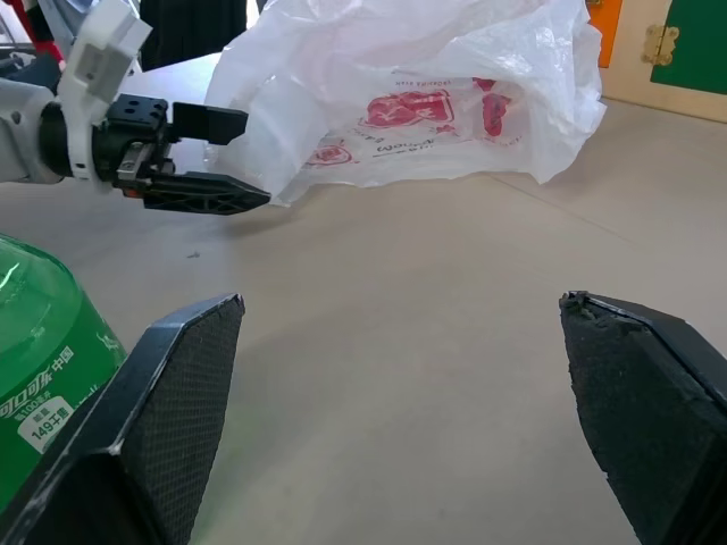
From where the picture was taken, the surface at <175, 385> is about 68 mm away.
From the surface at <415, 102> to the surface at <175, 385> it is 317 mm.
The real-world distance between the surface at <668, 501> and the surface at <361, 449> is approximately 116 mm.
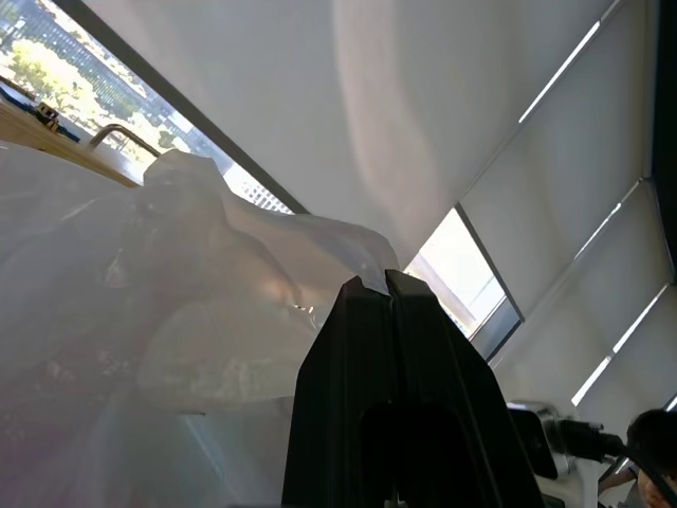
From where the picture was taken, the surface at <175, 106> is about 755 mm away.
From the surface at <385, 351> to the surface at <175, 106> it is 804 mm.
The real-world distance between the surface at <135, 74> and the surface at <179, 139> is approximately 150 mm.
